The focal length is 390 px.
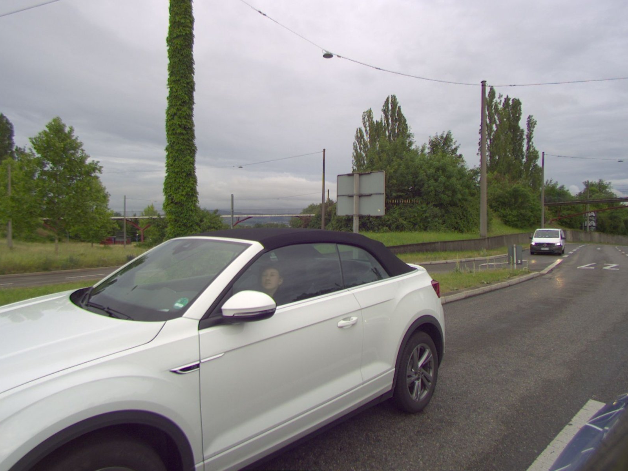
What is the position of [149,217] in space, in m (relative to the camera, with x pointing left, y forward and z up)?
(6.22, 14.28, 0.65)

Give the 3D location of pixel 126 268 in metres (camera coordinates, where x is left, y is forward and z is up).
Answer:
(1.52, 3.04, -0.25)

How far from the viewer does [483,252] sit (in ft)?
84.4

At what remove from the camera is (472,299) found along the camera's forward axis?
9.19 meters

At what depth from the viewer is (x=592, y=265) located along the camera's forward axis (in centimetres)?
1933

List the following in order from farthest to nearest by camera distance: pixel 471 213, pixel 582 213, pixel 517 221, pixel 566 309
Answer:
1. pixel 582 213
2. pixel 517 221
3. pixel 471 213
4. pixel 566 309

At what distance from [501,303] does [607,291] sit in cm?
425

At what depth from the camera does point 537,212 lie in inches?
1929

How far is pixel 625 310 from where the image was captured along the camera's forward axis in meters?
8.26

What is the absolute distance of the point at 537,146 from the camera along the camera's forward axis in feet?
222

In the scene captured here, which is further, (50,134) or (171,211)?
(50,134)

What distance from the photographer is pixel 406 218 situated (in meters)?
33.5

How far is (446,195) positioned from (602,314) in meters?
26.2

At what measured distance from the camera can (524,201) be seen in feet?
158

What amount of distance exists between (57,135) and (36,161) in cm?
243

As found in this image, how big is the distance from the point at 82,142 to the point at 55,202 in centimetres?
509

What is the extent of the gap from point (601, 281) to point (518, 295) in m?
5.23

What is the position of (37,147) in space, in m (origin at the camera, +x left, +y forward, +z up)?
(19.96, 26.67, 6.13)

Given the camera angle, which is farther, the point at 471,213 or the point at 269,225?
the point at 471,213

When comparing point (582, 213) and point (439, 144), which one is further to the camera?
point (582, 213)

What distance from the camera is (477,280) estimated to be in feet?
38.8

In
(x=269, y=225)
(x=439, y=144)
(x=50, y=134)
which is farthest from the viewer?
(x=439, y=144)

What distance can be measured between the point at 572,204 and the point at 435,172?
59.0 metres
